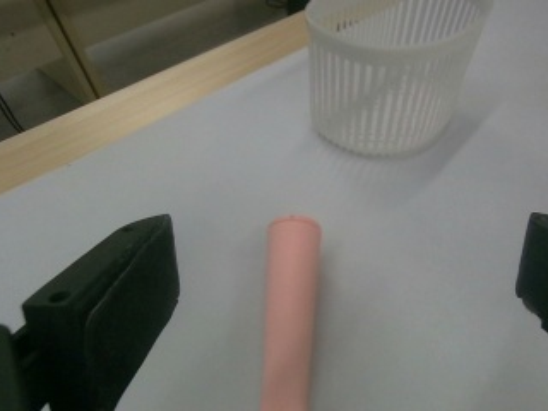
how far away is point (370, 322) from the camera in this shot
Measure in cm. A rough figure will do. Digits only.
20
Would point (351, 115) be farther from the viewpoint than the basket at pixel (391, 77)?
Yes.
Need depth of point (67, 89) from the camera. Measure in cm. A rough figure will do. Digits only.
149
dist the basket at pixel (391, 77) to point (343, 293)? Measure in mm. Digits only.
132
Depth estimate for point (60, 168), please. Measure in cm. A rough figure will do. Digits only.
29
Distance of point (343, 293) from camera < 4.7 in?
No.
